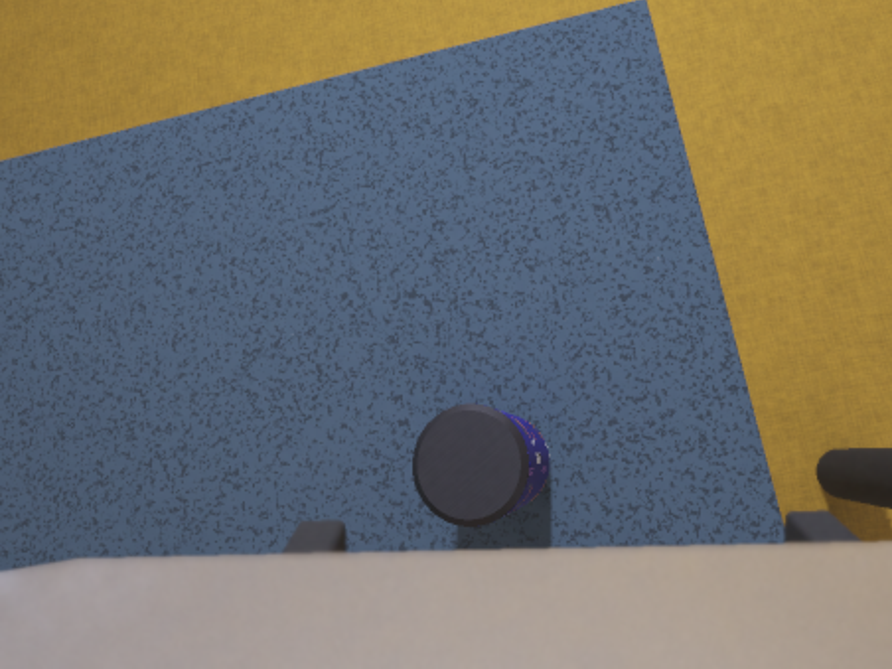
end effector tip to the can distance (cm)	27.0
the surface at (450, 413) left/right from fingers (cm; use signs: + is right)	-3.4
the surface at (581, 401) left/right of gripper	right
